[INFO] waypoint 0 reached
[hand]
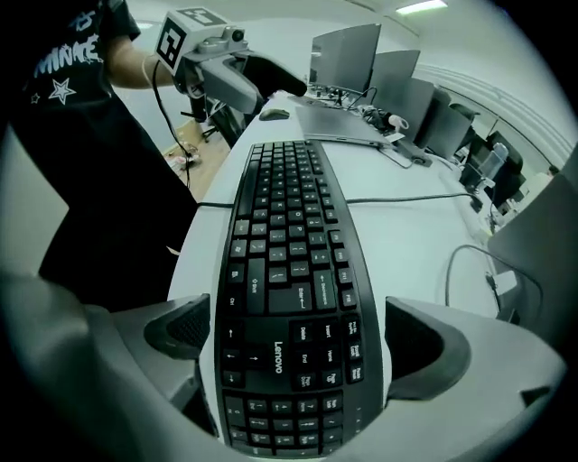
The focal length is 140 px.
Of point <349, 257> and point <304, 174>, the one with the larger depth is point <304, 174>.
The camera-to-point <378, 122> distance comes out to 400 millimetres.
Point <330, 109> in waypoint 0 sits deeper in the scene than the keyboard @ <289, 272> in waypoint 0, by 382 millimetres.
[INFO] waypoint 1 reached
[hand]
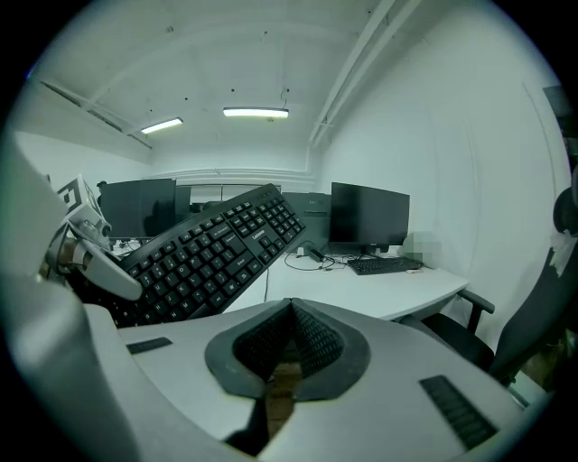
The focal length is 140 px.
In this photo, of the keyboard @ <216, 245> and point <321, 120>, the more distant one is point <321, 120>.
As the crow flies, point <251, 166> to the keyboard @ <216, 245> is 3597 millimetres.
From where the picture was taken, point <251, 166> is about 3249 millimetres away.
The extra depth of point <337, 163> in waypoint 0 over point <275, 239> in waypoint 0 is 128 millimetres.
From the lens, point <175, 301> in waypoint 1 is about 126 millimetres away.
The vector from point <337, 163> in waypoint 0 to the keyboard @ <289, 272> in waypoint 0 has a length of 237 millimetres.
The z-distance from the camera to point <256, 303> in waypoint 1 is 386 millimetres.
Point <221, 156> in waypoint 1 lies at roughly 3076 millimetres from the camera.
